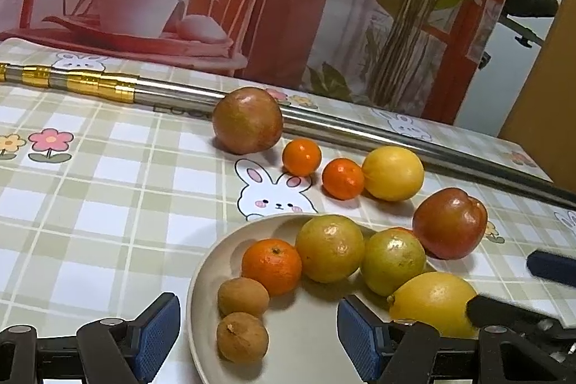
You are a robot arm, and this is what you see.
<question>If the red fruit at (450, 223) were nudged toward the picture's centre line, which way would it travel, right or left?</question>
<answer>left</answer>
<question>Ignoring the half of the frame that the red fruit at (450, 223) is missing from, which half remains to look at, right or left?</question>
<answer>right</answer>
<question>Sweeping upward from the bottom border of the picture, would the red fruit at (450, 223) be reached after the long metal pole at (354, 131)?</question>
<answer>no</answer>
